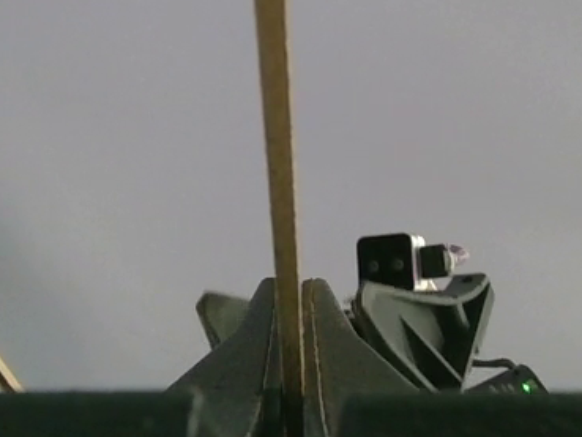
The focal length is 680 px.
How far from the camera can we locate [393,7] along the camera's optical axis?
76.9cm

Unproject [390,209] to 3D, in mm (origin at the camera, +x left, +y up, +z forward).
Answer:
(-117, 11, 798)

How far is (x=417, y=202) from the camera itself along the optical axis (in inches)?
31.24

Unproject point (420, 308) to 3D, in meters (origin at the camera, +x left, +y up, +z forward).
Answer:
(-0.065, -0.045, 0.339)

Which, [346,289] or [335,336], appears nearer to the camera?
[335,336]

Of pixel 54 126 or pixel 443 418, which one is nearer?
pixel 443 418

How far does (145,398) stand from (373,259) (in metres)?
0.43

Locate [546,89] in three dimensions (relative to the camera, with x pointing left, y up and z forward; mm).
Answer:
(-292, 148, 761)

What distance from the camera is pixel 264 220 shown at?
0.85 meters

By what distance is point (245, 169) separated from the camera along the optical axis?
845 mm

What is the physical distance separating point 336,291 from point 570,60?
376mm

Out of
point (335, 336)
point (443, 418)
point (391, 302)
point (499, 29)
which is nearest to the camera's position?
point (443, 418)

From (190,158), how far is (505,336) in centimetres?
43.9

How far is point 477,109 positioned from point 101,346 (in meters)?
0.55

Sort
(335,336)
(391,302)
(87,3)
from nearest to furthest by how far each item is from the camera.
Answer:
(335,336) → (391,302) → (87,3)

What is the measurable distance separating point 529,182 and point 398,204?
0.15 metres

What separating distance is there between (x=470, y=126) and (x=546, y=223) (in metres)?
0.14

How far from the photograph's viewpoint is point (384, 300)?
310mm

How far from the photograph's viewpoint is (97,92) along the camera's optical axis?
0.84 meters

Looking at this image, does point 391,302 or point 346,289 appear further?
point 346,289

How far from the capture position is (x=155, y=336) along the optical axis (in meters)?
0.88

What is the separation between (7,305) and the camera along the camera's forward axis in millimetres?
883

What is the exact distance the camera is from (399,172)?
79.1cm
